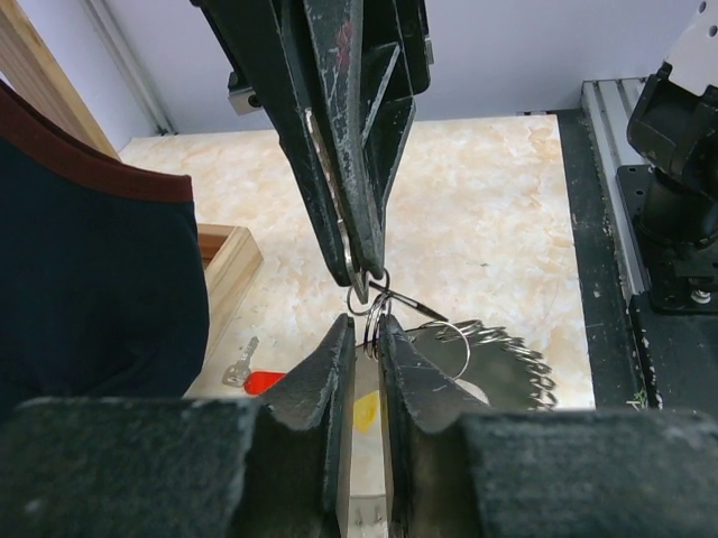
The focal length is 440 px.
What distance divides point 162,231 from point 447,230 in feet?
0.959

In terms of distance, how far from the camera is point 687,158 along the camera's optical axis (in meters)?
0.312

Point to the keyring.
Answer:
(373, 327)

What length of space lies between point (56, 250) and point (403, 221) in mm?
336

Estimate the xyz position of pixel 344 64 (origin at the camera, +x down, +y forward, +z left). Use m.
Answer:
(-0.051, 0.109, 0.005)

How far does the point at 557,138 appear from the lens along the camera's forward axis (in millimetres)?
553

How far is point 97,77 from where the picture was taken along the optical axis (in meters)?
0.707

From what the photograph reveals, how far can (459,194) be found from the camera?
20.22 inches

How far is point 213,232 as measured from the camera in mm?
462

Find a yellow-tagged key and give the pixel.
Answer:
[365,411]

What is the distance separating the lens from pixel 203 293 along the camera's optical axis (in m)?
0.325

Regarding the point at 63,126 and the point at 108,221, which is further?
the point at 63,126

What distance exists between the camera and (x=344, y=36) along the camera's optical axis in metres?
0.108

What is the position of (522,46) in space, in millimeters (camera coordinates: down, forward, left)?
(-312, 606, -220)

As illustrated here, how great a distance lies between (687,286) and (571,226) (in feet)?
0.384

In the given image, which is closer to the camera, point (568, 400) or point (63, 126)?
point (568, 400)

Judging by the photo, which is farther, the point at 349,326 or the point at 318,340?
the point at 318,340

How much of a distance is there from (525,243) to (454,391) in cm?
39.0

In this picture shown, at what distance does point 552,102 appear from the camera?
652 mm
